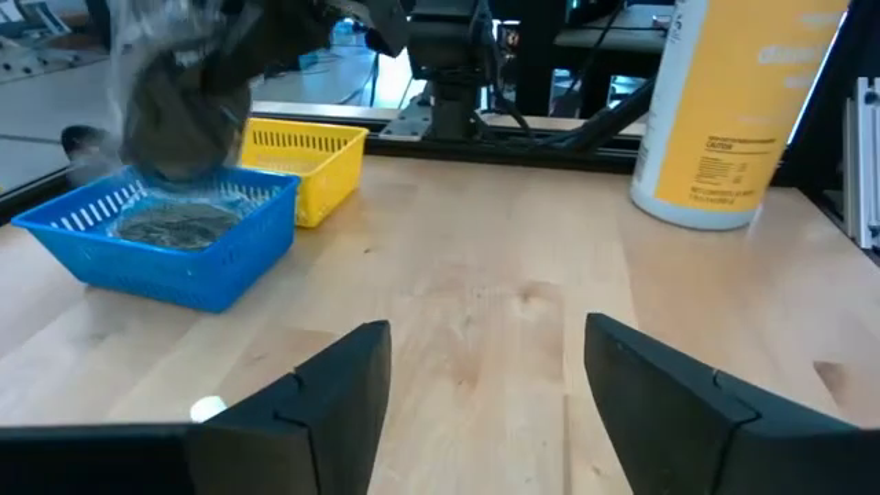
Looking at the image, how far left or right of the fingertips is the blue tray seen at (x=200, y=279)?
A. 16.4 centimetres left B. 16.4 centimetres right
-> A
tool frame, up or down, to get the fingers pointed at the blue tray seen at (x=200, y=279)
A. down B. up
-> A
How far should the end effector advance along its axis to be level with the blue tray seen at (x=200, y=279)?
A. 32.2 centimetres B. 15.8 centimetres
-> B
